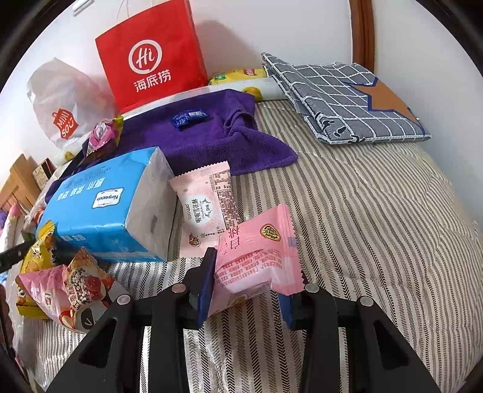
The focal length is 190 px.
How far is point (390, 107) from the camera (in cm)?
23.0
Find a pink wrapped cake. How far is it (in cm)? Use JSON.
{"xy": [256, 257], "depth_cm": 8.3}
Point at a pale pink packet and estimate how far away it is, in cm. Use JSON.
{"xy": [205, 206], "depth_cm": 14.5}
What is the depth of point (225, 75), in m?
0.350
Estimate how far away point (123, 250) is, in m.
0.110
